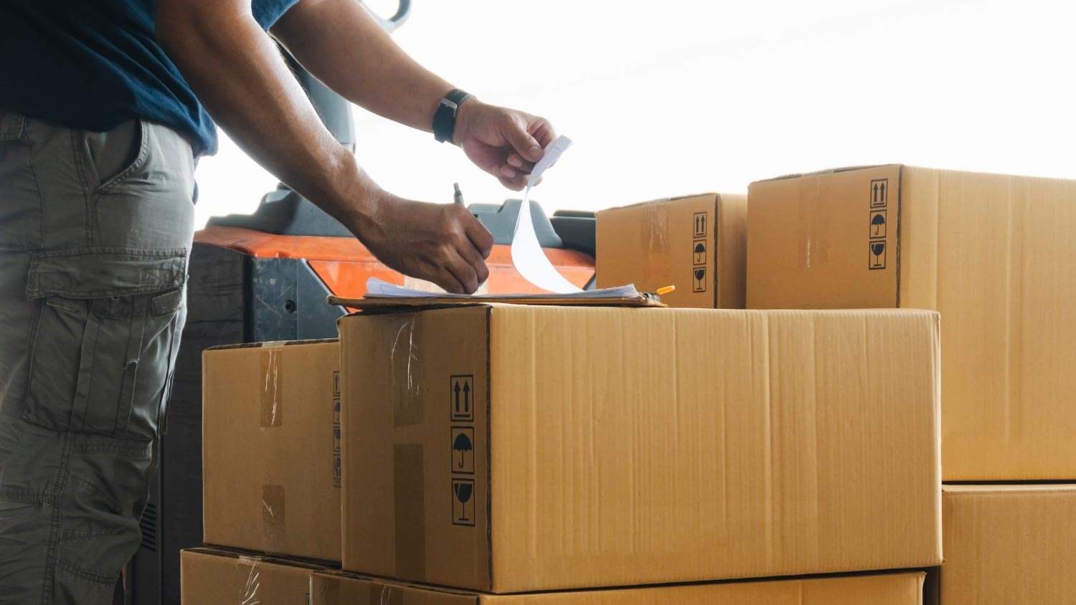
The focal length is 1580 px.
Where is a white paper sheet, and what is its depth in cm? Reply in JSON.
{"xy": [413, 292], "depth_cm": 159.0}
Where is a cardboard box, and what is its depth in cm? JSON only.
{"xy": [636, 443], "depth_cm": 152.5}
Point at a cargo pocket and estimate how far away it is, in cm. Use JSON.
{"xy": [103, 338], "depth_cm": 162.3}
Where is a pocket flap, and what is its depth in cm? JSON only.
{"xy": [105, 272], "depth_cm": 161.7}
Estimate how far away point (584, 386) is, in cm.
150.5
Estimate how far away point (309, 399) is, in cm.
188.5
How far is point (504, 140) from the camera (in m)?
1.927
